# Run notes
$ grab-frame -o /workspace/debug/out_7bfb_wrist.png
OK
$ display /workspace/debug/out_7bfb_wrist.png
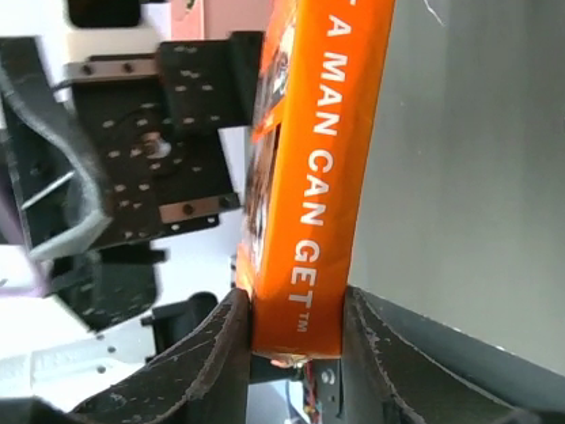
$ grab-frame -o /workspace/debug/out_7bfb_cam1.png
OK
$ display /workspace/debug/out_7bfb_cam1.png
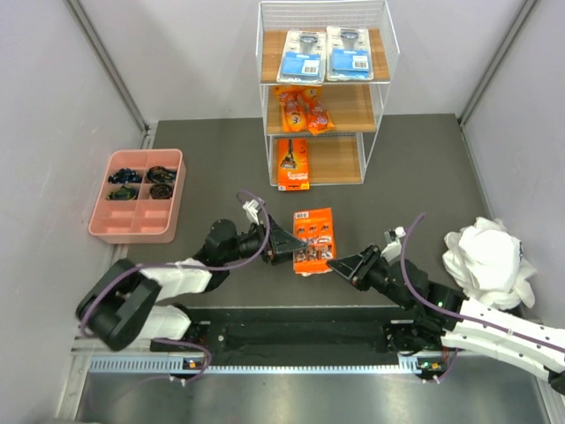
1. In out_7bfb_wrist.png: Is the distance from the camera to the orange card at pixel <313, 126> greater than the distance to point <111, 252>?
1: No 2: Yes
1
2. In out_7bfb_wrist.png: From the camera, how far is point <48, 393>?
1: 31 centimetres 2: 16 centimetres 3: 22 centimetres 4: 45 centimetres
4
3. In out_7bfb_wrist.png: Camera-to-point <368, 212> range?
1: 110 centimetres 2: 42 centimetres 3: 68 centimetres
2
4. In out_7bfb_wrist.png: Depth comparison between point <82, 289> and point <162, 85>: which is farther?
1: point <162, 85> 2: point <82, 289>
2
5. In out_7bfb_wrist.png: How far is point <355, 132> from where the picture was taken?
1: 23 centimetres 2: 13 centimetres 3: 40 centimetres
2
